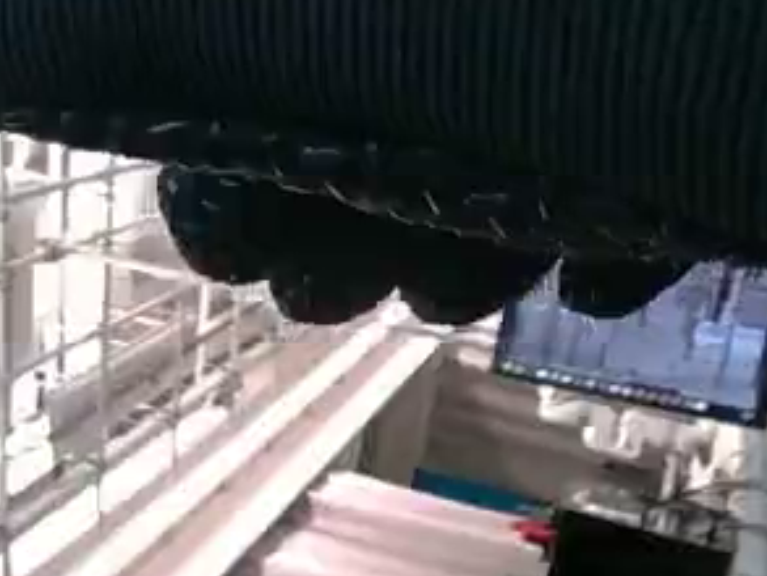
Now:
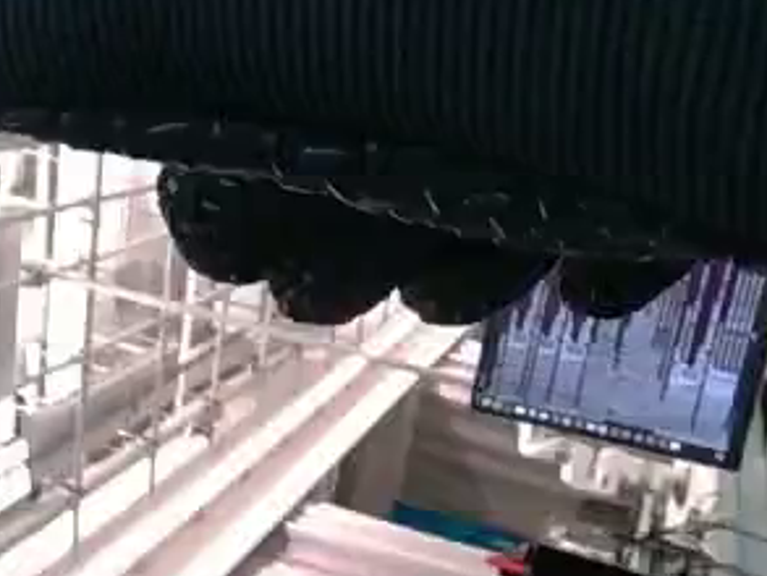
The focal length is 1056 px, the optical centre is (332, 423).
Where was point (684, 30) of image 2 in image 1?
on the gripper
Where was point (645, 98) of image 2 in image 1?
on the gripper
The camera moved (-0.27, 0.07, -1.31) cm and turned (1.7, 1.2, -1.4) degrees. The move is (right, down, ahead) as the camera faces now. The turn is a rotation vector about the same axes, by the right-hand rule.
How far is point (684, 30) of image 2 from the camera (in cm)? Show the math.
In image 1: it moves with the camera, so can't triangulate
Depth by eye: about 5.8 cm
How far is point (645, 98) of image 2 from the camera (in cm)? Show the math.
In image 1: it moves with the camera, so can't triangulate
Depth by eye: about 6.0 cm
